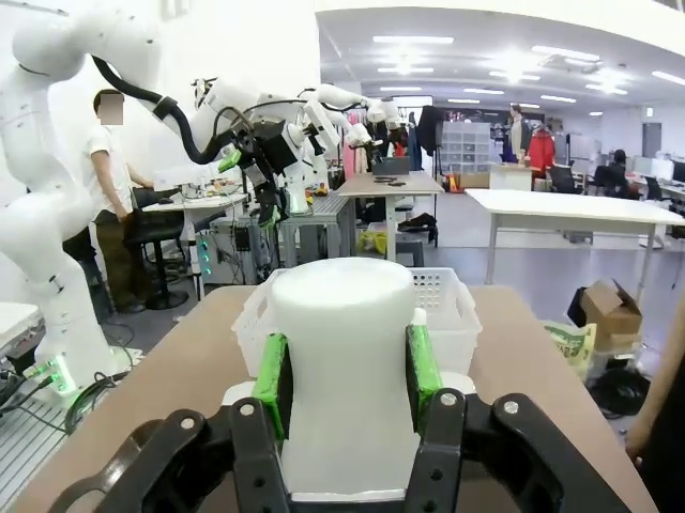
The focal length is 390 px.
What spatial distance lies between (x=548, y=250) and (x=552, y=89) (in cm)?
304.7

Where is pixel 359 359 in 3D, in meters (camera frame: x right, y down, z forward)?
(0.005, 0.031, 0.123)

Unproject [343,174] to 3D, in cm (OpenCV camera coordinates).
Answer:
(-0.1, -84.7, 354.9)

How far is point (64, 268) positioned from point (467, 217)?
491.3 cm

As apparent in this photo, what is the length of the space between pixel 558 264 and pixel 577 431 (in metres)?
3.554

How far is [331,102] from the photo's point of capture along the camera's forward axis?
2025mm

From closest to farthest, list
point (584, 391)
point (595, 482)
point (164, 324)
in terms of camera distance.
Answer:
point (595, 482) < point (584, 391) < point (164, 324)

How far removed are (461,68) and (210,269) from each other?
453.9 cm

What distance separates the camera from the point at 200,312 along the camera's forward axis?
25.77 inches

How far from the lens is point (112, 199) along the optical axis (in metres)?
2.299

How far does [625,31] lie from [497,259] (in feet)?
10.111

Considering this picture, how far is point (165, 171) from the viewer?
84.08 inches

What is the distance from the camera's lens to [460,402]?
0.098 metres

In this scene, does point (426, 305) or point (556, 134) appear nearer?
point (426, 305)

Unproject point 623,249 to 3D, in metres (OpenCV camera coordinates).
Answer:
(3.283, -0.187, 3.704)

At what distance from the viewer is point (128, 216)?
2476 millimetres

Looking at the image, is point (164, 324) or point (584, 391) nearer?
point (584, 391)

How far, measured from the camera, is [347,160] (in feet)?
11.821

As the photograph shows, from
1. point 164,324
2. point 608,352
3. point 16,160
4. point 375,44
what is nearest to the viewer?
point 16,160

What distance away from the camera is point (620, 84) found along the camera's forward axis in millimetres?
4345

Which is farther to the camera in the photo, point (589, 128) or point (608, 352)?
point (589, 128)

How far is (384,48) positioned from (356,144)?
2829 millimetres

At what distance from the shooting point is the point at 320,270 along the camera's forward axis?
5.57 inches
